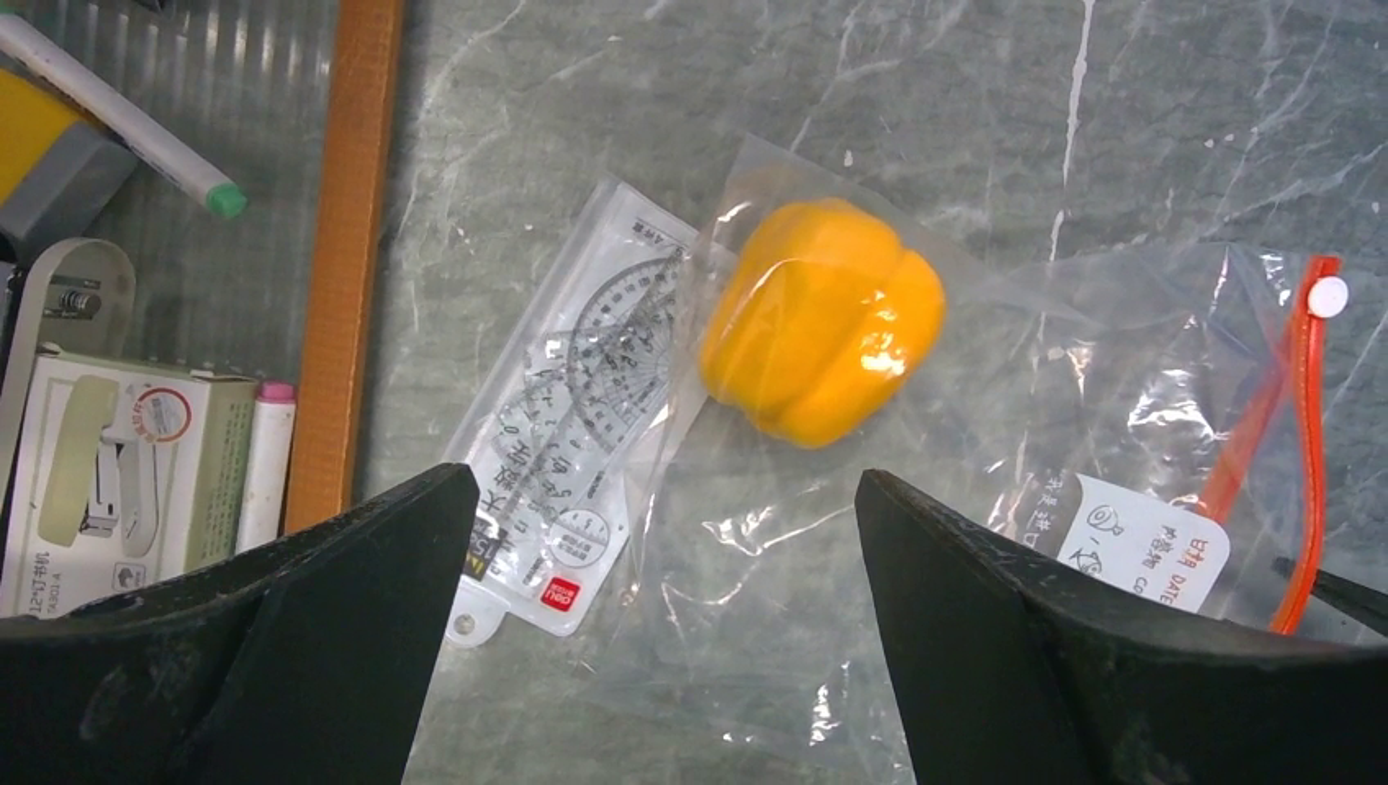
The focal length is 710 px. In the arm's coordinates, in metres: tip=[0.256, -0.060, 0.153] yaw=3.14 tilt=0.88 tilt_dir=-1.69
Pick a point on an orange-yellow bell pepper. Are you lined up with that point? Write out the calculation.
Orange-yellow bell pepper: at (825, 322)
Where the gripper would land if lowered straight down: (630, 432)
Error right in the image ≈ 0.061 m
Error up in the image ≈ 0.041 m
Image right, in the arm's axes = (cos(yaw), sin(yaw)) = (cos(3.14), sin(3.14)) = (-1.000, 0.002)
Image up, in the arm's axes = (-sin(yaw), cos(yaw)) = (-0.002, -1.000)
Move = error right · image right + error up · image up = 0.061 · (-1.000, 0.002) + 0.041 · (-0.002, -1.000) = (-0.061, -0.041) m
Target = tip + move = (0.256, -0.060) + (-0.061, -0.041) = (0.195, -0.101) m
Length of the move = √((-0.061)² + (-0.041)²) = 0.073 m
Lined up (within 0.02 m)? 0.073 ≥ 0.02, so no
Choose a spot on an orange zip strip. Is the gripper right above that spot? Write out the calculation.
Orange zip strip: at (1303, 339)
Where the gripper would land if lowered straight down: (630, 432)
Error right in the image ≈ 0.257 m
Error up in the image ≈ 0.039 m
Image right, in the arm's axes = (cos(yaw), sin(yaw)) = (cos(3.14), sin(3.14)) = (-1.000, 0.002)
Image up, in the arm's axes = (-sin(yaw), cos(yaw)) = (-0.002, -1.000)
Move = error right · image right + error up · image up = 0.257 · (-1.000, 0.002) + 0.039 · (-0.002, -1.000) = (-0.257, -0.038) m
Target = tip + move = (0.256, -0.060) + (-0.257, -0.038) = (-0.001, -0.098) m
Length of the move = √((-0.257)² + (-0.038)²) = 0.260 m
Lined up (within 0.02 m)? 0.260 ≥ 0.02, so no
